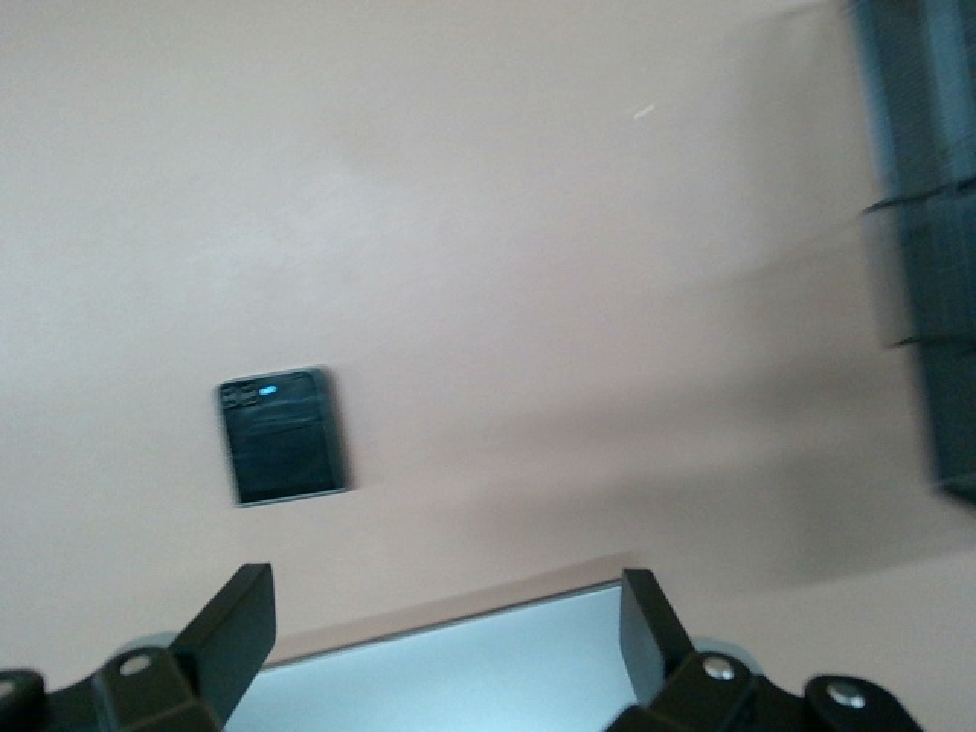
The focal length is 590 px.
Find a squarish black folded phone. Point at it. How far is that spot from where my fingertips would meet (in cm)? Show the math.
Where the fingertips would meet: at (453, 583), depth ≈ 16.4 cm
Squarish black folded phone: at (282, 436), depth ≈ 38.9 cm
Forward = object depth - fingertip depth = 38.9 - 16.4 = 22.5 cm
Right of the fingertips ≈ -12.7 cm
Down from the fingertips ≈ -1.4 cm
Distance = sqrt(forward^2 + right^2 + down^2) = sqrt(22.5^2 + (-12.7)^2 + (-1.4)^2) = 25.9 cm
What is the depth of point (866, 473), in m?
0.386
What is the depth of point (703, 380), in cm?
38.4
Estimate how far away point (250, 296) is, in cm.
38.6
